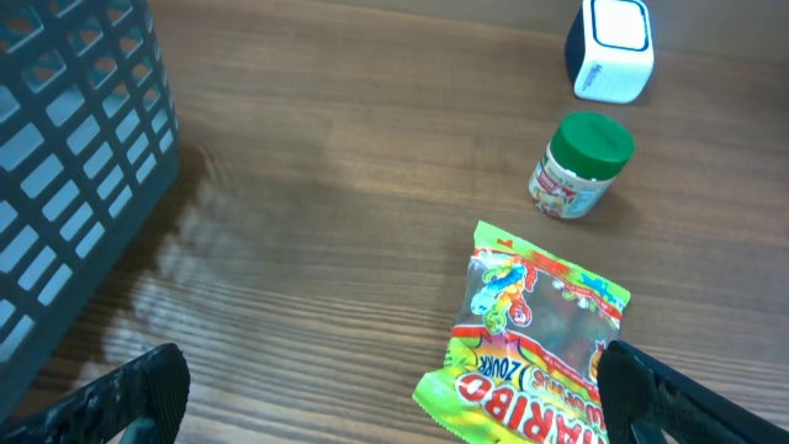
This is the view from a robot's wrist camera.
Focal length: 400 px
1. Compute the distance between the fingertips and the jar.
A. 31 centimeters
B. 62 centimeters
C. 15 centimeters
D. 8 centimeters
A
2. Compute the distance between the fingertips and the grey basket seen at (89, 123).
A. 12 centimeters
B. 27 centimeters
B
